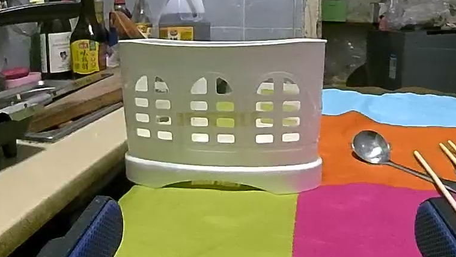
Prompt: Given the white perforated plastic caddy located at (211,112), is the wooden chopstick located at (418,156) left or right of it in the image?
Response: right

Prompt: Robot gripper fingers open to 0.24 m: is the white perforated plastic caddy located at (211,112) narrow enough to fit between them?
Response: yes

